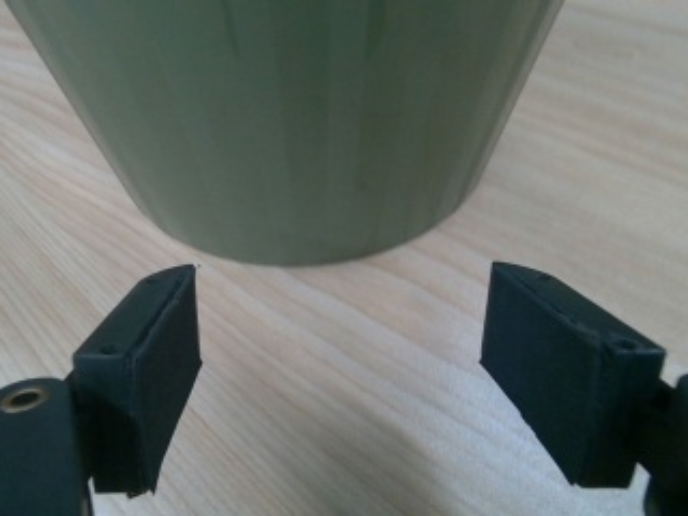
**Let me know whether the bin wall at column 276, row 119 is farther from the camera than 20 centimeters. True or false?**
false

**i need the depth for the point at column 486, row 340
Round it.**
10 centimeters

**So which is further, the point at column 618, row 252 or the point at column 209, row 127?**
the point at column 618, row 252

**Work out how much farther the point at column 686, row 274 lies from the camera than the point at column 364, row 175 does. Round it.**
3 centimeters

